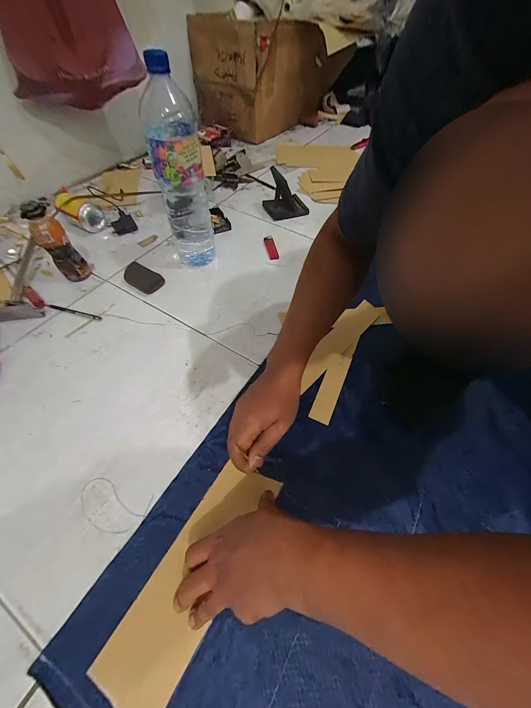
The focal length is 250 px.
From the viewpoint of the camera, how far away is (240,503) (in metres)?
0.33

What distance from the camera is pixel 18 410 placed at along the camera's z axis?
0.39 meters

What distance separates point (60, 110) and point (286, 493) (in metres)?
1.05

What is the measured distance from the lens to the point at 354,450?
1.246 feet

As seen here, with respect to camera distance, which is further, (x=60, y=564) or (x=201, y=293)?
(x=201, y=293)

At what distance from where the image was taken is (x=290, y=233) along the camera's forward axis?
68.4 cm

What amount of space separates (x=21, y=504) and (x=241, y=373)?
32.7 cm

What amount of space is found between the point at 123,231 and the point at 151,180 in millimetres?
339

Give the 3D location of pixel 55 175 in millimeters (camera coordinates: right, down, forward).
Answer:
(-665, -566, 807)

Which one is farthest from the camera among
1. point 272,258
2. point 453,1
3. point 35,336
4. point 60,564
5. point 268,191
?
point 268,191

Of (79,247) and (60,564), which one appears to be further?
(79,247)

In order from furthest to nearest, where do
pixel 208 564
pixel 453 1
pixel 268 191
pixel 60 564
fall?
pixel 268 191
pixel 60 564
pixel 208 564
pixel 453 1

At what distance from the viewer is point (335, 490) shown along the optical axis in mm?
350

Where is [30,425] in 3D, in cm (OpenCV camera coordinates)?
(-34.6, 10.5, 37.5)

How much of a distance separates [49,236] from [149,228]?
0.834ft

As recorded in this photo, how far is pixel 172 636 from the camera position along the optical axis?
0.26 metres

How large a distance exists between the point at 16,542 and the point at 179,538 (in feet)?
0.61

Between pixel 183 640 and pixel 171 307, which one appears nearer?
pixel 183 640

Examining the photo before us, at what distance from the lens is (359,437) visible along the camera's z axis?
1.276ft

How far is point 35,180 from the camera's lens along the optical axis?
2.589 ft

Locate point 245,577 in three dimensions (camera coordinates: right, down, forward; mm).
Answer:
(-17, 188, 215)

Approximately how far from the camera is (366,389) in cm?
42.8

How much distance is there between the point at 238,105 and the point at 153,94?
67.8 centimetres
